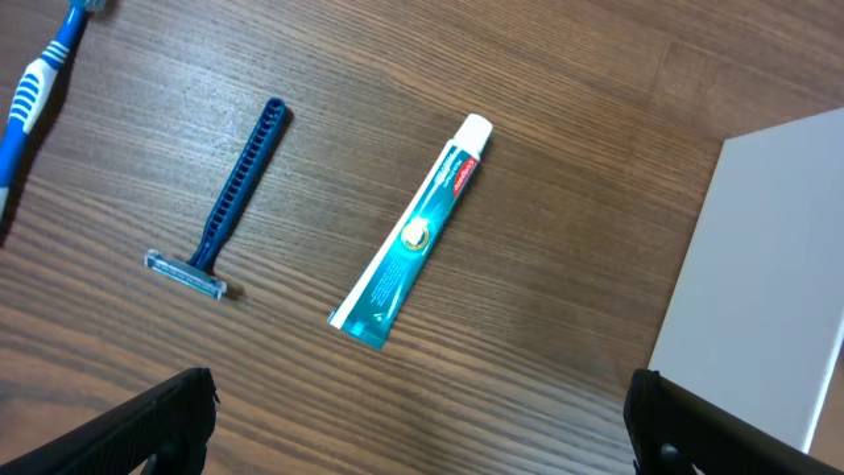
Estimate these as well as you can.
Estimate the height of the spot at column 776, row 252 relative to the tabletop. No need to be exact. About 6 centimetres
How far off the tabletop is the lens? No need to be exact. About 25 centimetres
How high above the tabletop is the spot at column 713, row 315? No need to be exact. About 4 centimetres
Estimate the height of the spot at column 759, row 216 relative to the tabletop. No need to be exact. About 5 centimetres
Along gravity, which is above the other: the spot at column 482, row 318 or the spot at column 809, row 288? The spot at column 809, row 288
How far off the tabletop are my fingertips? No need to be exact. About 16 centimetres
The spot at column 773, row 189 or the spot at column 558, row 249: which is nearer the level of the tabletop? The spot at column 558, row 249
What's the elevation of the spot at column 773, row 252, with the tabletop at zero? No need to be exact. About 6 centimetres
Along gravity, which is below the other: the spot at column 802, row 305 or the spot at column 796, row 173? The spot at column 796, row 173
